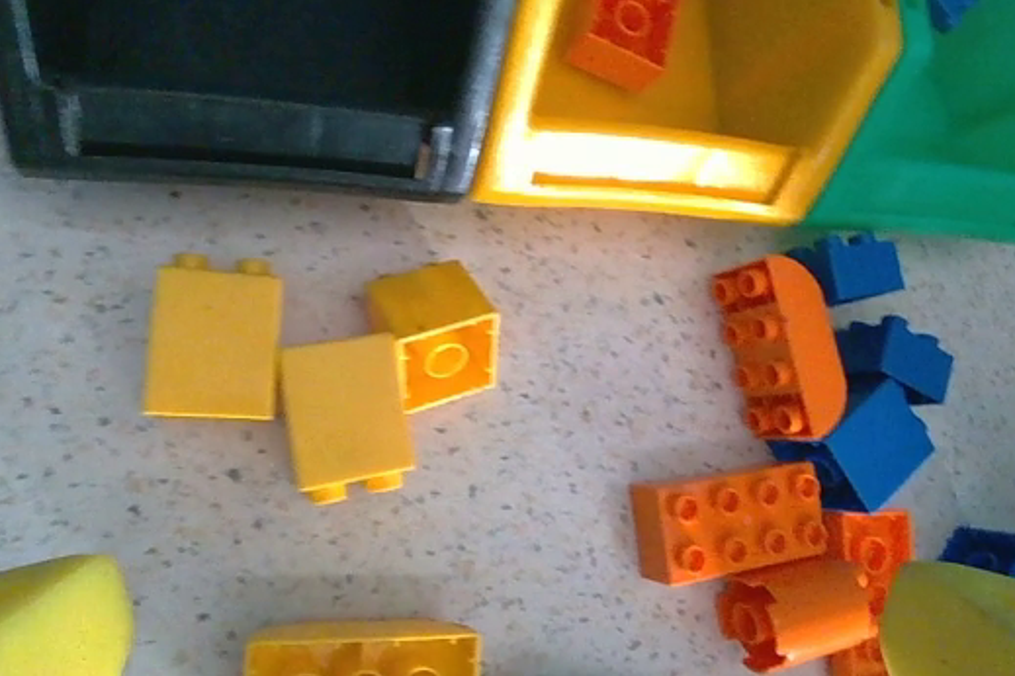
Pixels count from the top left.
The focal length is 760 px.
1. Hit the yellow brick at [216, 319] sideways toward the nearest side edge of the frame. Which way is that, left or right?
left
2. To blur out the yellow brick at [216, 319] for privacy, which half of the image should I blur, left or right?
left
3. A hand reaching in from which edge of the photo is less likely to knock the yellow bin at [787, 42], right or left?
left
